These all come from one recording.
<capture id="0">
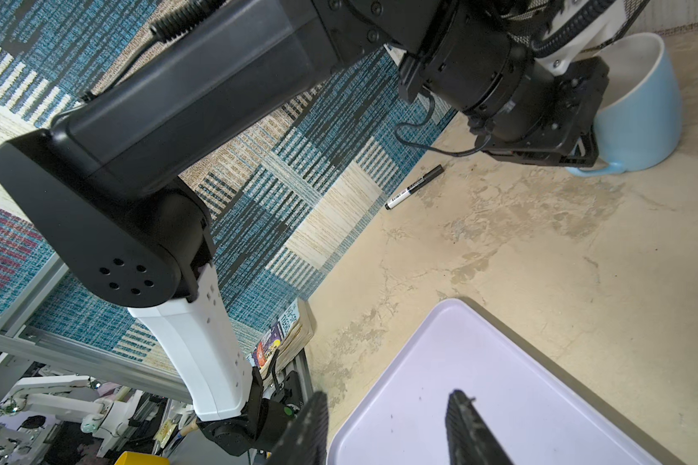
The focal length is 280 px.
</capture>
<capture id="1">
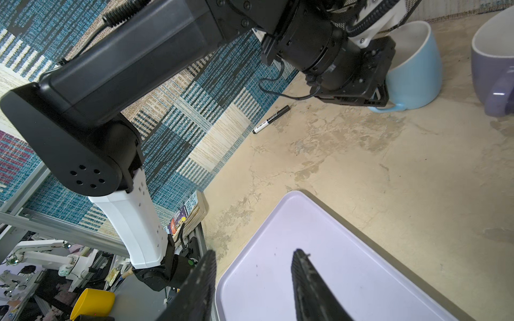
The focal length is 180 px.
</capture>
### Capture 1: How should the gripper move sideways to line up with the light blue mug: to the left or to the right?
right

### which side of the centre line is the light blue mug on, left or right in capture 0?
right

